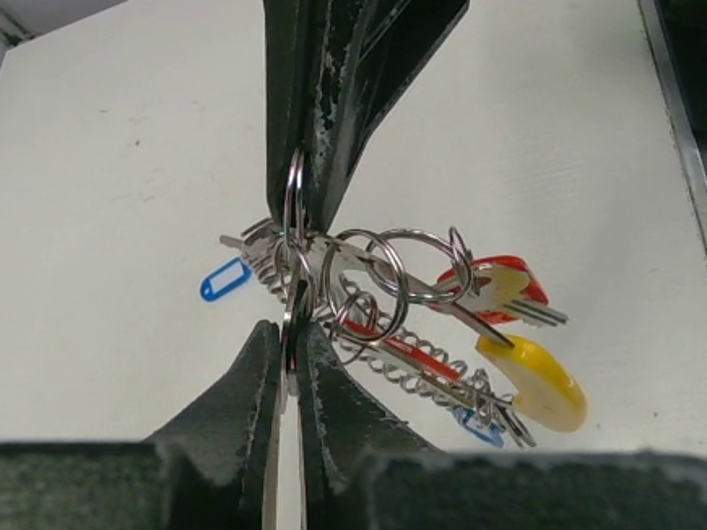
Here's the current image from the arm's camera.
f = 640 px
### With 20 inches more along my pointing direction, would I still be short of the blue-tagged key @ (220, 283)? Write 1 for yes and 0 for no.
0

### is the blue-tagged key @ (220, 283) more right than the gripper fingers
Write 1 for yes and 0 for no.
0

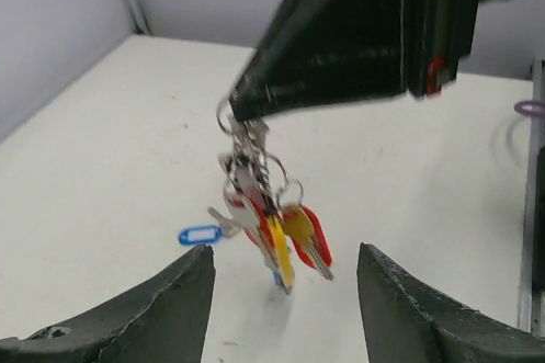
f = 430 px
### With 4 inches more along my pointing direction, would I still be short of the blue tag @ (194, 235)? Write 1 for yes and 0 for no.
1

### is the blue tag @ (194, 235) more right than the gripper fingers
Write 1 for yes and 0 for no.
0

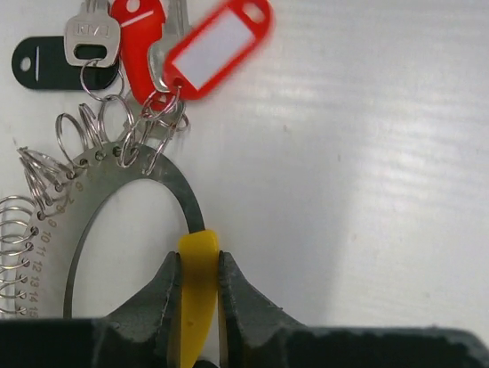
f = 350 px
### is the black-tagged key more right than the gripper fingers
Write 1 for yes and 0 for no.
0

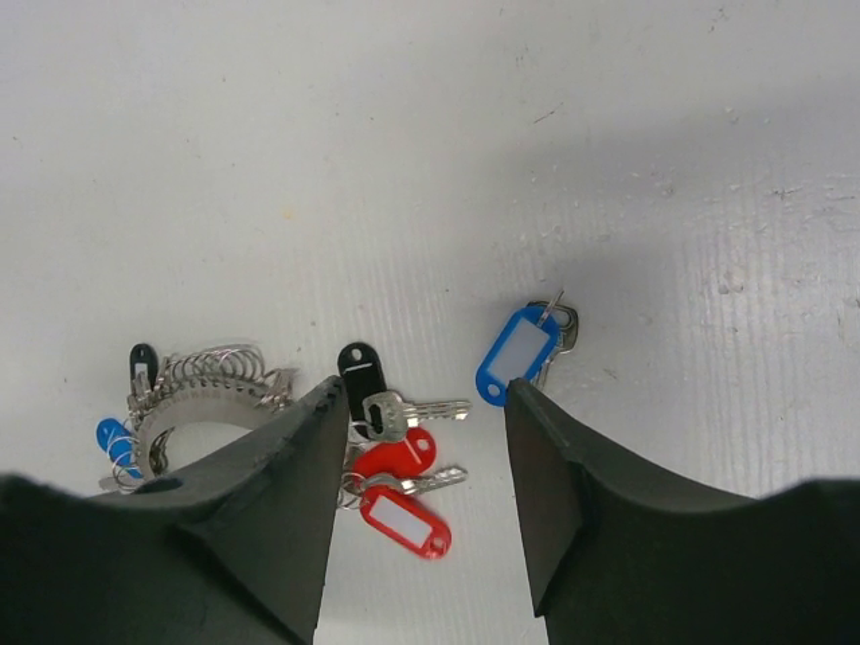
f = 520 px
### is the red tag @ (390, 511) more right than the gripper fingers
Write 1 for yes and 0 for no.
0

